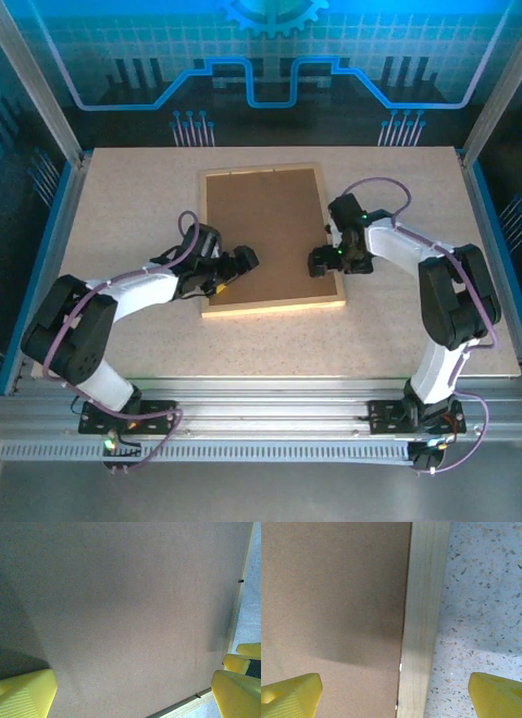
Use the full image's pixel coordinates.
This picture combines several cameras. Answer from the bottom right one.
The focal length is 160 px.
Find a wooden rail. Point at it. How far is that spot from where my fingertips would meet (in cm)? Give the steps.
Where the fingertips would meet: pixel (394, 681), depth ≈ 9.3 cm
Wooden rail: pixel (424, 624), depth ≈ 10.6 cm
Ahead = object depth - fingertip depth = 10.6 - 9.3 = 1.3 cm
Right of the fingertips ≈ 2.0 cm
Down from the fingertips ≈ -3.3 cm
Straight-line distance = √(ahead² + right² + down²) = √(1.3² + 2.0² + (-3.3)²) = 4.1 cm
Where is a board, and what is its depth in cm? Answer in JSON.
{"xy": [334, 604], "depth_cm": 12.1}
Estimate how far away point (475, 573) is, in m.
0.097
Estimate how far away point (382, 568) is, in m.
0.110
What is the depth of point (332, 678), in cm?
13.8
